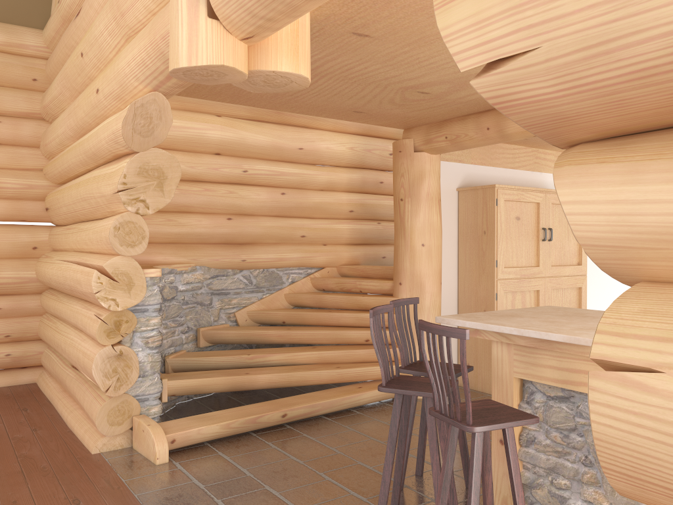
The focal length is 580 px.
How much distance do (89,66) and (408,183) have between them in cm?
343

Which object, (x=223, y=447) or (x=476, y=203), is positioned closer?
(x=223, y=447)

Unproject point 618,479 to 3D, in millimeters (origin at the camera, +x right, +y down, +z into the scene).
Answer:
(556, 448, 1150)

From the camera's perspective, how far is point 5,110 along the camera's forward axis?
7006mm

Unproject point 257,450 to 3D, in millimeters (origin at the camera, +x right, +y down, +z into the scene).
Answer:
(-659, 1650, 4853)

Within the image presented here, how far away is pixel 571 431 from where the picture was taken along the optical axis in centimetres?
315

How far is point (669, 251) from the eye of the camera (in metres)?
1.15

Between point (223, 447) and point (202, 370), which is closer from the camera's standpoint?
point (223, 447)

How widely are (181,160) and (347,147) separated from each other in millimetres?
2201

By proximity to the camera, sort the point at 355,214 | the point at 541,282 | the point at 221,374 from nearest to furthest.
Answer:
the point at 221,374 → the point at 541,282 → the point at 355,214

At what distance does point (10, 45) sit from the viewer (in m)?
7.01

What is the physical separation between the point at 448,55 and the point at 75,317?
161 inches

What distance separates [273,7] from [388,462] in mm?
2617

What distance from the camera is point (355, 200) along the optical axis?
770cm

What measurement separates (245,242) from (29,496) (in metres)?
3.60

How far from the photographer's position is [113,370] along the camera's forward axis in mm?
4782

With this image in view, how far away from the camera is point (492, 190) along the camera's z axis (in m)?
6.66

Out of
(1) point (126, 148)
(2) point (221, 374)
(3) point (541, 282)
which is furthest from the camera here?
(3) point (541, 282)

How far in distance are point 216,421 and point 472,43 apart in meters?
4.35

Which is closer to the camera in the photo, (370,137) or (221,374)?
(221,374)

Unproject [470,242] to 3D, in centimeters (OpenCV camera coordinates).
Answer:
(160, -12, 694)

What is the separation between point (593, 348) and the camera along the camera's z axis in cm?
114

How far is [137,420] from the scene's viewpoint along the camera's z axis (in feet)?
15.8
